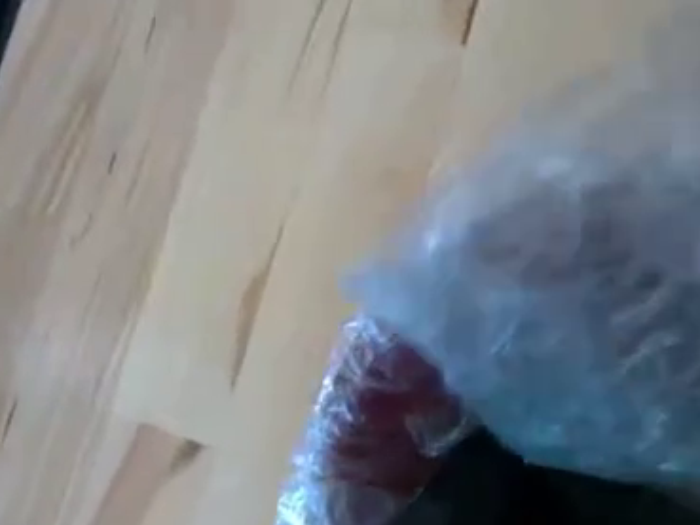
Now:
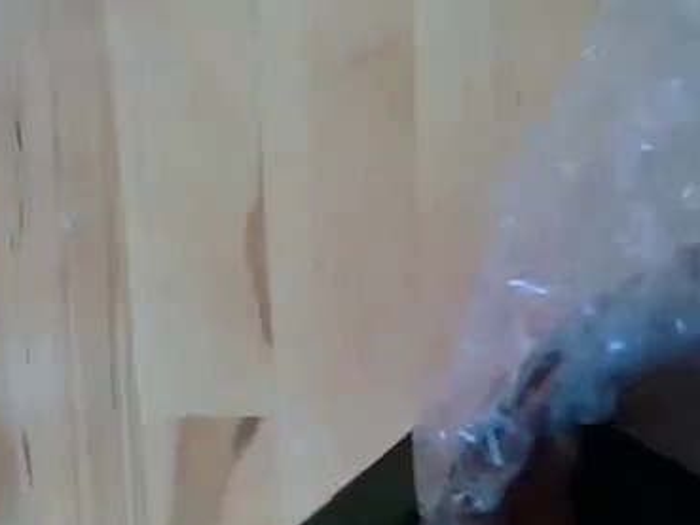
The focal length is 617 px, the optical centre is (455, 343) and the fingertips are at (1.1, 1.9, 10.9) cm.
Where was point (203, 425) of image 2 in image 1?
[156, 436]
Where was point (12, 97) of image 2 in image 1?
[119, 134]
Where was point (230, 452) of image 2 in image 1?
[167, 469]
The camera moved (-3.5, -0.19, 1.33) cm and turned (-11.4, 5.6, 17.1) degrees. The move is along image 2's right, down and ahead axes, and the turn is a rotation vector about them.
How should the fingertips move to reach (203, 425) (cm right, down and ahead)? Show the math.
Same point in image 1: (156, 436)
Lens distortion: small
Corrected for the turn = (156, 436) rotated by (11.4, -5.6, -17.1) degrees = (111, 411)
Parallax in x = 111 - 203 = -92 px
Pixels from centre = 111 - 455 = -344 px
Depth = (focal length * move right - pixels from centre * move ahead) / parallax = (617 * (-3.5) - (-344) * 1.33) / (-92) = (-2159.5 - (-457.52)) / (-92) = -1701.98 / (-92) = 18.5 cm
Right of the camera = (x - centre x) * depth / focal length = (203 - 455) * 18.5 / 617 = -7.6 cm
Down from the camera = (y - centre y) * depth / focal length = (425 - 343) * 18.5 / 617 = 2.5 cm
Offset = (right, down, depth) - fingertips = (-7.6, 2.5, 18.5) - (1.1, 1.9, 10.9) = (-8.7, 0.6, 7.6) cm
Would closing now pinch that exact spot? no
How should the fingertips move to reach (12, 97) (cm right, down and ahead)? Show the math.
Same point in image 1: (119, 134)
Lens distortion: small
Corrected for the turn = (119, 134) rotated by (11.4, -5.6, -17.1) degrees = (-69, 106)
Parallax in x = -69 - 12 = -81 px
Pixels from centre = -69 - 455 = -524 px
Depth = (focal length * move right - pixels from centre * move ahead) / parallax = (617 * (-3.5) - (-524) * 1.33) / (-81) = (-2159.5 - (-696.92)) / (-81) = -1462.58 / (-81) = 18.1 cm
Right of the camera: about -13.2 cm
Down from the camera: about -7.3 cm
Offset = (right, down, depth) - fingertips = (-13.2, -7.3, 18.1) - (1.1, 1.9, 10.9) = (-14.3, -9.2, 7.2) cm
Would closing now pinch that exact spot? no
